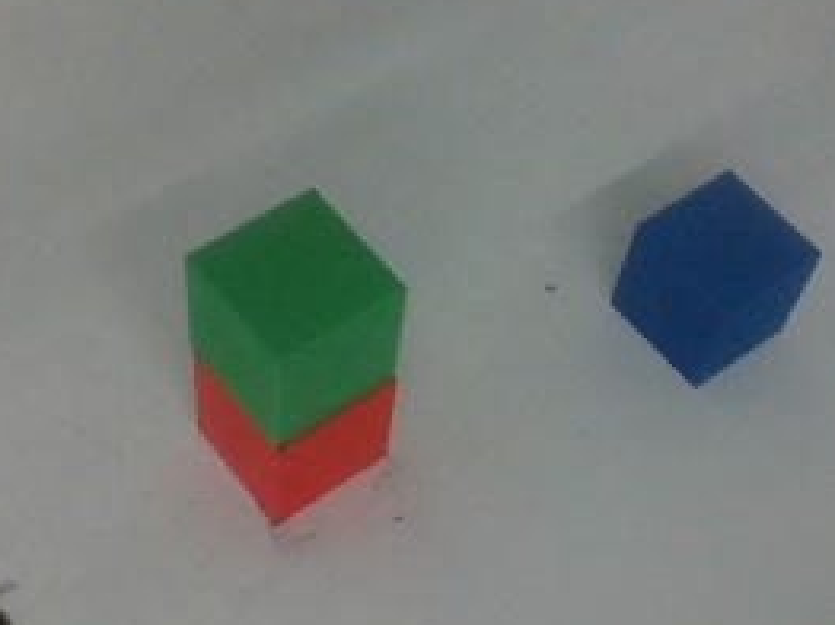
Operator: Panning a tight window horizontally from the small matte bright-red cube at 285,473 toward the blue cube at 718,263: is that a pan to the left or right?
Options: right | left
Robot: right
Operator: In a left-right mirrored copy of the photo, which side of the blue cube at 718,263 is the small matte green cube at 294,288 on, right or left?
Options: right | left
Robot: right
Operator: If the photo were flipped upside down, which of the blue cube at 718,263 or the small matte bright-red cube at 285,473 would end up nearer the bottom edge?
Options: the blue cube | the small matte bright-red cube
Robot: the blue cube
